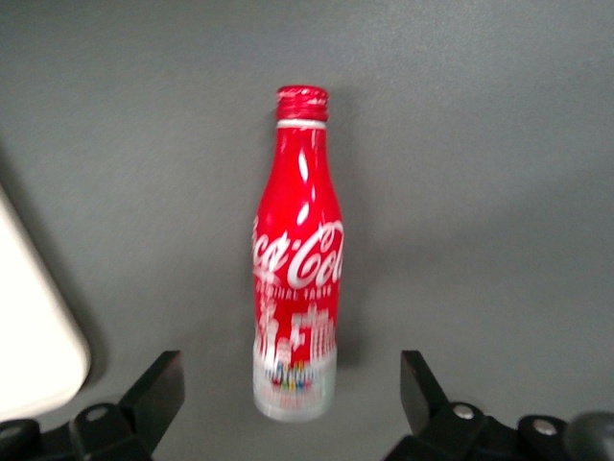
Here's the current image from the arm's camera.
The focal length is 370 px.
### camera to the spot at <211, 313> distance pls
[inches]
About 9.5in.

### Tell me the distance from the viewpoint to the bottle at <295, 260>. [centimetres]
The camera is 18.2cm from the bottle at <295, 260>.

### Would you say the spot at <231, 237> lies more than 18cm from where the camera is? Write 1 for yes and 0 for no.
1

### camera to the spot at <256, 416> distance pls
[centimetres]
Approximately 25.4cm.

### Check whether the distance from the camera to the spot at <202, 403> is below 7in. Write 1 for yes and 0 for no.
0

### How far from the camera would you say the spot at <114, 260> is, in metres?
0.236m from the camera.

